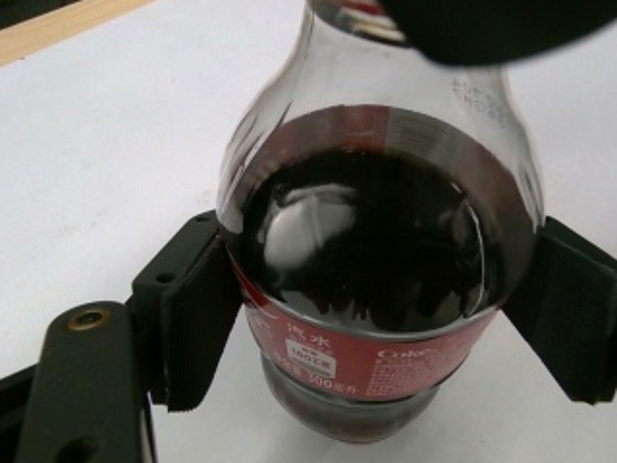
What's the spatial distance between the point at (531, 382) and the point at (99, 182)? (in metres) A rough figure will do. Approx. 0.26 m.
Which would the camera see as farther away: the point at (531, 382) or the point at (430, 217)? The point at (531, 382).
Find the distance between the point at (245, 193) and the camera. (in metres) A rough figure will do. Approx. 0.08 m.
In three-dimensional space, how far apart are the point at (382, 116) and the point at (365, 274)? (in metres) A rough figure will do. Approx. 0.03 m.
